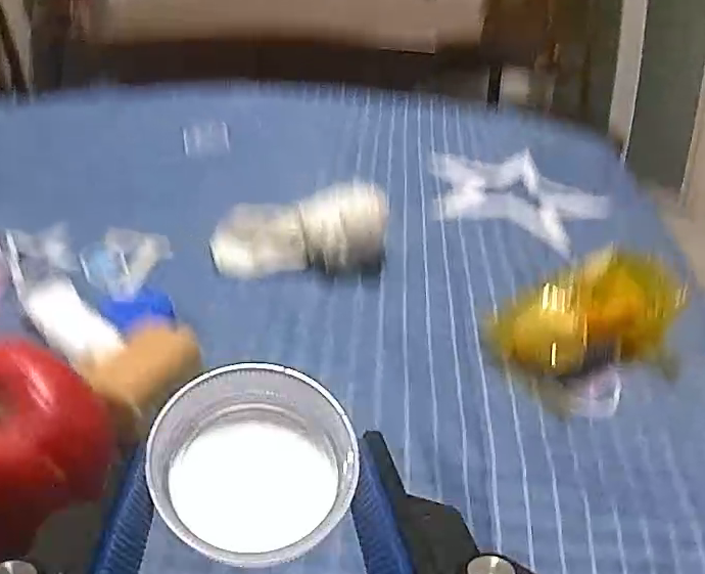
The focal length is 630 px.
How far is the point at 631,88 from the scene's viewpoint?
2.14 metres

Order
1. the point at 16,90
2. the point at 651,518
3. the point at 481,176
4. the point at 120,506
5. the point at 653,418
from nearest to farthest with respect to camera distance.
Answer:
the point at 120,506
the point at 651,518
the point at 653,418
the point at 481,176
the point at 16,90

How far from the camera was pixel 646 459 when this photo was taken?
0.25 meters

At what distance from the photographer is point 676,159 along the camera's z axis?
7.371ft

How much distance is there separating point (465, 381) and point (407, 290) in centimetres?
8.0

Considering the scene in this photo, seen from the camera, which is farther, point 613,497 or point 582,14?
point 582,14

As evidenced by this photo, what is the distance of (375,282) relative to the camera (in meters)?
0.36

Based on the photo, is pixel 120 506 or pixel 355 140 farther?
pixel 355 140

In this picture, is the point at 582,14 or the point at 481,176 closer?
the point at 481,176

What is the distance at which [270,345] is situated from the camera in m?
0.30

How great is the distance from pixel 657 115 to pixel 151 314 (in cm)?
237.8

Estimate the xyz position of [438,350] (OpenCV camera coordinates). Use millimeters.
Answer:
(43, 31, 309)

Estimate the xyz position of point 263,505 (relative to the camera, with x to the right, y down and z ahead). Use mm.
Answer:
(-17, 43, 118)

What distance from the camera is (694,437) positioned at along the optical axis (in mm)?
263

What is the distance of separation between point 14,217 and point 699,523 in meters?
0.47

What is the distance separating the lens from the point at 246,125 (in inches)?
22.87

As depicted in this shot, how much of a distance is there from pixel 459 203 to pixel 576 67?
5.980 ft

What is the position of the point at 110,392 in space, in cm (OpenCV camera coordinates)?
(-9.3, 4.1, 22.8)

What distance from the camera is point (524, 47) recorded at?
117.9 cm

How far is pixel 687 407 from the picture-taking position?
0.28m

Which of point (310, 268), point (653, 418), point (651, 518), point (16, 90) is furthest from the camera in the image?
point (16, 90)

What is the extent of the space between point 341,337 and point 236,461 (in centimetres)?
19.3

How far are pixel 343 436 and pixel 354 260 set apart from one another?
242mm
